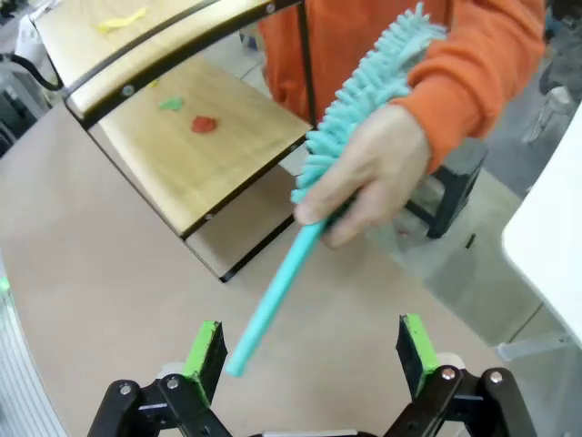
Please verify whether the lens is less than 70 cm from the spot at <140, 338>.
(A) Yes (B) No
(A) Yes
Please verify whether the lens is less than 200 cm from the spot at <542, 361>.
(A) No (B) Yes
(B) Yes
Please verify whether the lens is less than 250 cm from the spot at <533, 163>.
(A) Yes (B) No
(A) Yes
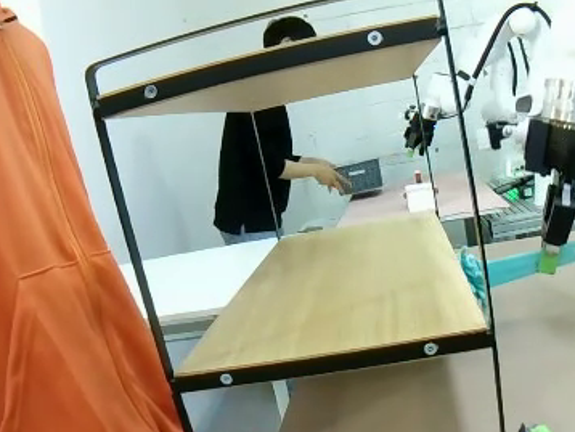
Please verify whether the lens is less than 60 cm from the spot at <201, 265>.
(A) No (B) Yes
(A) No
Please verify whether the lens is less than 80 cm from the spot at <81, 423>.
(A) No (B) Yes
(B) Yes
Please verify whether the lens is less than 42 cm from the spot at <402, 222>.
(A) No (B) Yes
(A) No
